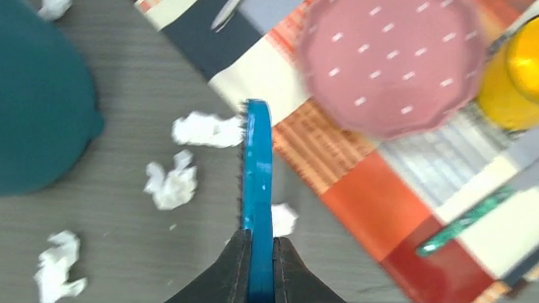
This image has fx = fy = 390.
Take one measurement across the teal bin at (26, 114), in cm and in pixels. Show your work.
True size ≈ 18.4 cm
Edges: (28, 5), (28, 191)
Apparent size = 191 - 5 = 186 px
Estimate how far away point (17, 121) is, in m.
0.324
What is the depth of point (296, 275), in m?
0.101
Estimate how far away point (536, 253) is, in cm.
38.6
